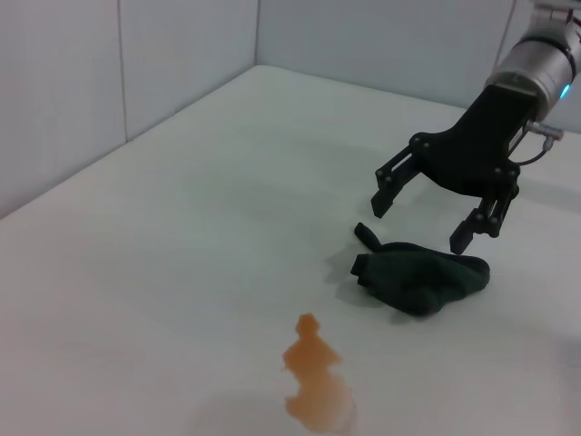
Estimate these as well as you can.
### Tell me the distance from the camera to the surface at 46,60.
It's 20.4 inches away.

### For this image, determine the depth of the surface at 30,378.
I'd say 14.8 inches.

### From this vantage point, how far off is the surface at 435,287?
Looks like 19.0 inches.

### How far into the scene is the surface at 167,372, counting from the camera?
I'd say 15.4 inches.

### Say the depth of the surface at 137,404.
About 14.5 inches from the camera.

